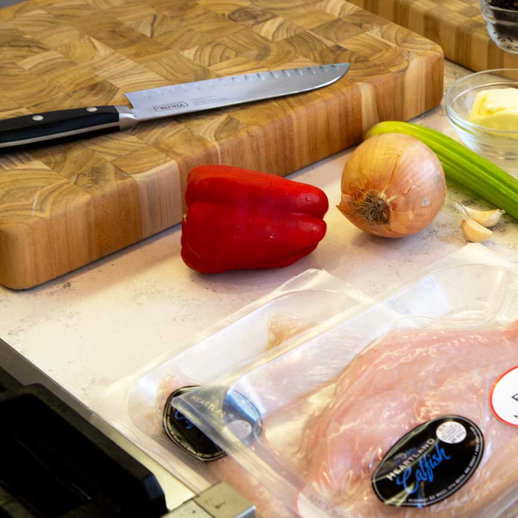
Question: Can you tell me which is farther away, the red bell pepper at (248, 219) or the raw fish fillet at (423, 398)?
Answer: Looks like the red bell pepper.

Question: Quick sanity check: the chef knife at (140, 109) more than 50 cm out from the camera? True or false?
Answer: True

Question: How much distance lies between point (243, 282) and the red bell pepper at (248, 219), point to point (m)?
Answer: Best guess: 0.051 m.

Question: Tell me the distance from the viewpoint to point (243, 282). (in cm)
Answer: Somewhere near 107.0 cm.

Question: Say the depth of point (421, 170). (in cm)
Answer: Roughly 108.5 cm.

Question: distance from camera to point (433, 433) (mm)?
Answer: Approximately 873 mm.

